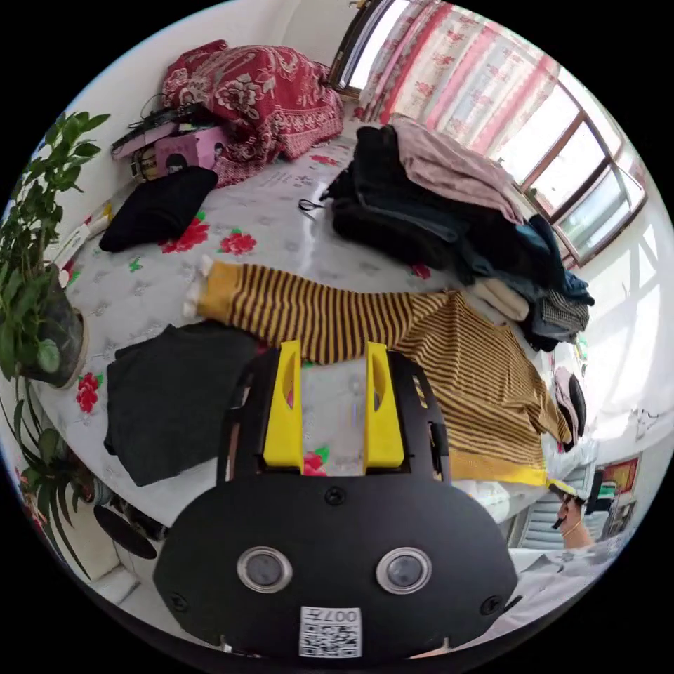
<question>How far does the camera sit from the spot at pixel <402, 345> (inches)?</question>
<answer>17.1 in</answer>
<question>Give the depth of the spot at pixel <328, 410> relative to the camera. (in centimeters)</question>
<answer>33.8 cm</answer>
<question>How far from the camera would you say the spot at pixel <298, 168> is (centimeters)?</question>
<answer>69.9 cm</answer>
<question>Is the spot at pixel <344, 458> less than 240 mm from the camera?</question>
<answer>no</answer>
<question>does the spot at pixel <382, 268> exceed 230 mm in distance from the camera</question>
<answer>yes</answer>
